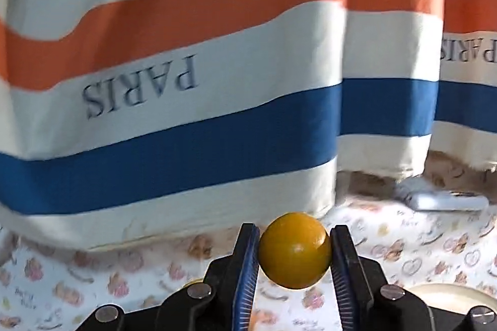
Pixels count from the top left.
versus the plate at (458, 299), the small orange fruit at (293, 247) in camera depth: closer
To be in the horizontal centre of the wrist-camera image, the plate at (458, 299) would need to be nudged to the left.
The plate at (458, 299), compared to the small orange fruit at (293, 247), appears on the right side in the image.
In image terms, the vertical direction the small orange fruit at (293, 247) must move to reach the plate at (458, 299) is down.
